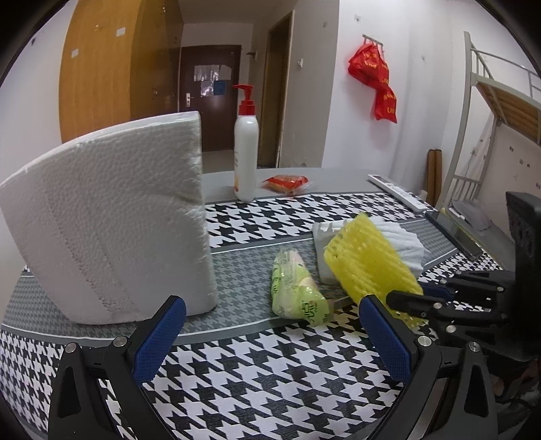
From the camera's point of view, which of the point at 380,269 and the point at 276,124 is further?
the point at 276,124

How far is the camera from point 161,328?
0.257ft

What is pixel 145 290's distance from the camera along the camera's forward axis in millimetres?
136

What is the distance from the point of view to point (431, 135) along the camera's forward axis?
4.874 feet

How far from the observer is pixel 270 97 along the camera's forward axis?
226.5cm

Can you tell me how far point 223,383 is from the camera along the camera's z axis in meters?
0.126

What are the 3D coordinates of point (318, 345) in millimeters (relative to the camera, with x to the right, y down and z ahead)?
(40, 95, 159)

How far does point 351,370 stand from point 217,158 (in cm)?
340.9

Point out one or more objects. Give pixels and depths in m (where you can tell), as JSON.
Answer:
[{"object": "pump bottle", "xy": [246, 152], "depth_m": 0.305}, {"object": "white foam block", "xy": [112, 220], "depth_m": 0.097}, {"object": "houndstooth table", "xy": [271, 372], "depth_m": 0.138}, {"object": "yellow foam net", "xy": [369, 261]}]

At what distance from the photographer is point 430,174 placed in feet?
5.557

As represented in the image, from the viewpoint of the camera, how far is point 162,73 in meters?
1.479

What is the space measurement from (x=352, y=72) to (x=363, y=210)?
1.226 meters

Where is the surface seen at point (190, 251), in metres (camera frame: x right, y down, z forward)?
(-0.055, 0.011, 0.131)

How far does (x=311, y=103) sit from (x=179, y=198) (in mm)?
1599

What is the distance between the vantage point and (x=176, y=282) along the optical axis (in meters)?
0.142

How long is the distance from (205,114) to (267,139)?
4.677 feet

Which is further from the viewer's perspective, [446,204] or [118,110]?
[446,204]

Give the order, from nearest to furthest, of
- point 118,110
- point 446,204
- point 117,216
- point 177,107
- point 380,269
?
point 117,216 → point 380,269 → point 118,110 → point 446,204 → point 177,107
